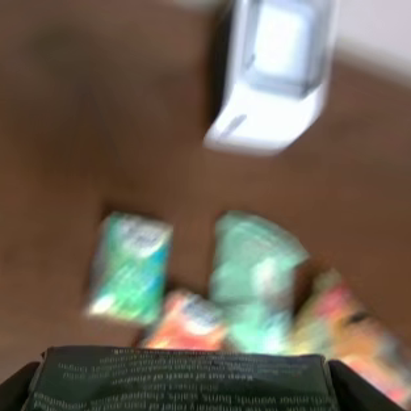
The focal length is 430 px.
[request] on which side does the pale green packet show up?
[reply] left
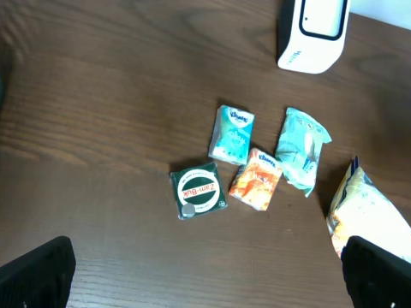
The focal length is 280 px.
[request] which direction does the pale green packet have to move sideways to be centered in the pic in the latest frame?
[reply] left
